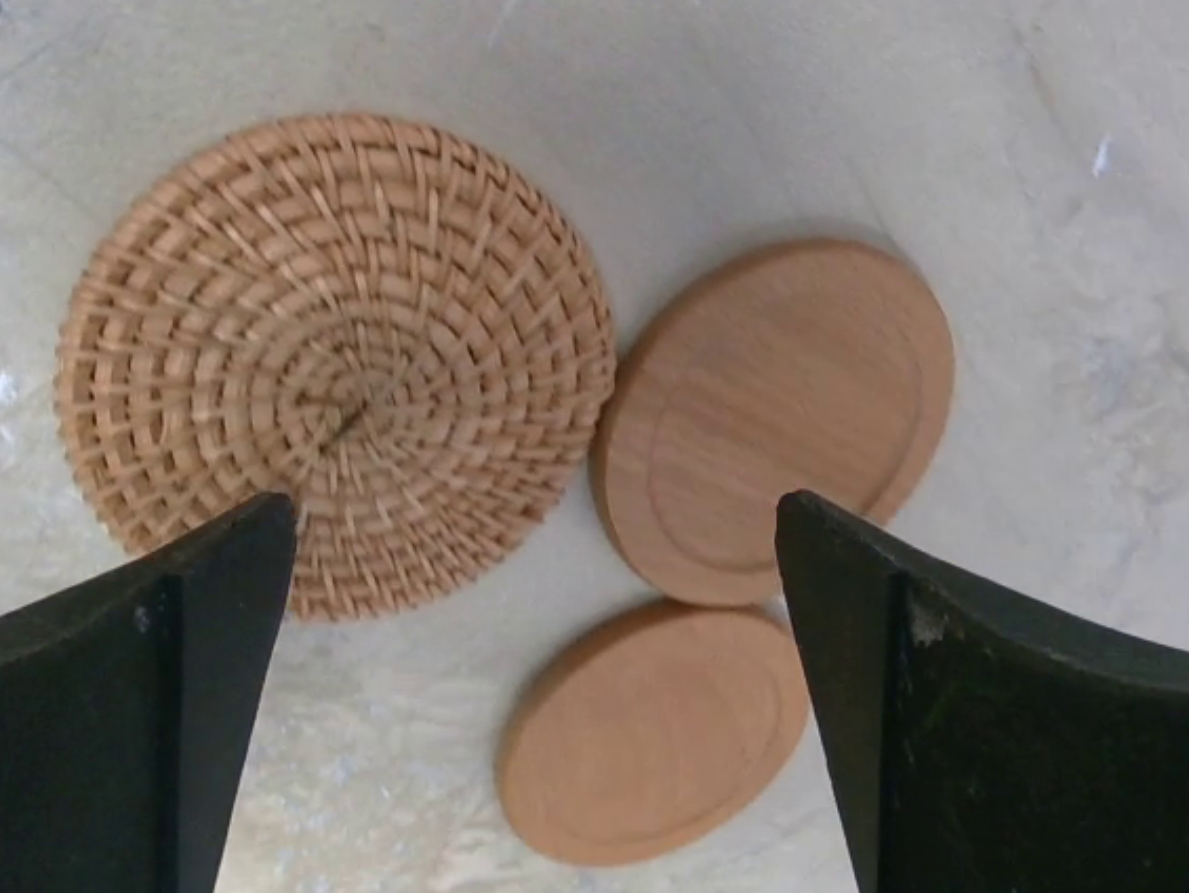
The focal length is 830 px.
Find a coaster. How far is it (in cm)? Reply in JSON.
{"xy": [800, 367], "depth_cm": 17.9}
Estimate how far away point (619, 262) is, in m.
0.160
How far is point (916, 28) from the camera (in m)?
0.158
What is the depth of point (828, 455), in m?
0.194
